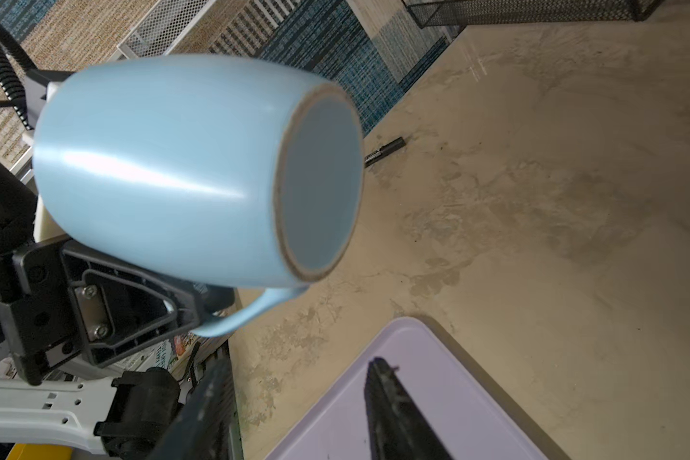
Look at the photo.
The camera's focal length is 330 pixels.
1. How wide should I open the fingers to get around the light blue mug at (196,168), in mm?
approximately 104mm
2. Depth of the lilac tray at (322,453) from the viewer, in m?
approximately 0.337m
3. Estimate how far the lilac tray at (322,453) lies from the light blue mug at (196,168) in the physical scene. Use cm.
approximately 36.4cm
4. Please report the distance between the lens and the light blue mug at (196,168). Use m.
approximately 0.084m
